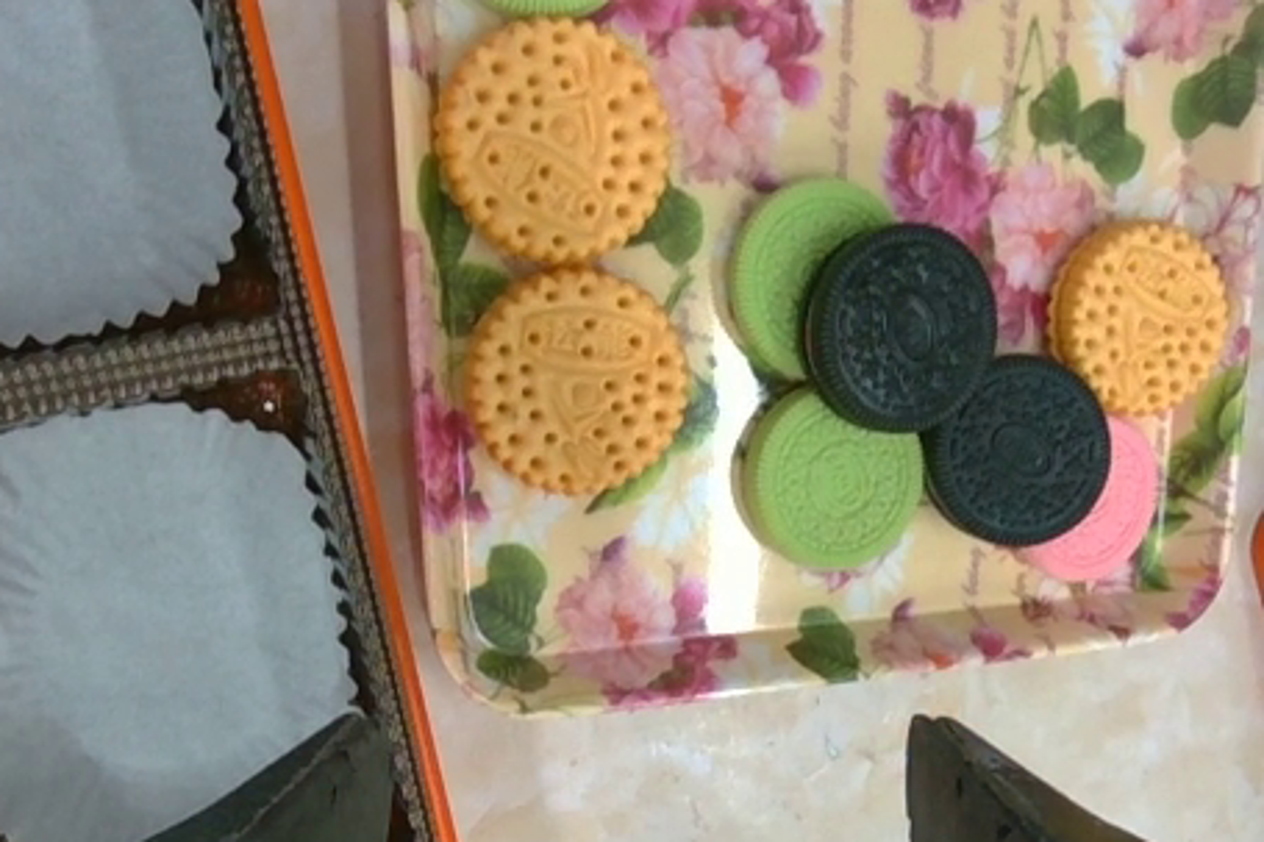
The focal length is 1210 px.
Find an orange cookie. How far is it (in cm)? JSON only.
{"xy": [554, 137], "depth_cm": 24.3}
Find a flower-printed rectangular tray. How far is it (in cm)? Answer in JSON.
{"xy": [1012, 68], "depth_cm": 28.4}
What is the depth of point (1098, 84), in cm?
29.3
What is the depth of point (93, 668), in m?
0.242
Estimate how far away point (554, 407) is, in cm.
25.4
